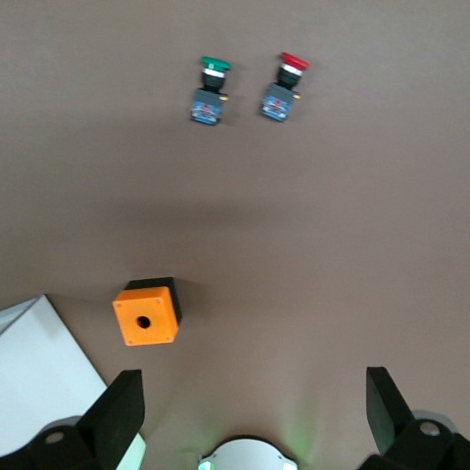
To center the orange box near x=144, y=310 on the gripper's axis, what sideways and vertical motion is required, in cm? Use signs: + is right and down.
-18.2, 9.1
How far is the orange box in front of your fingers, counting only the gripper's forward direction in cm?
37.5
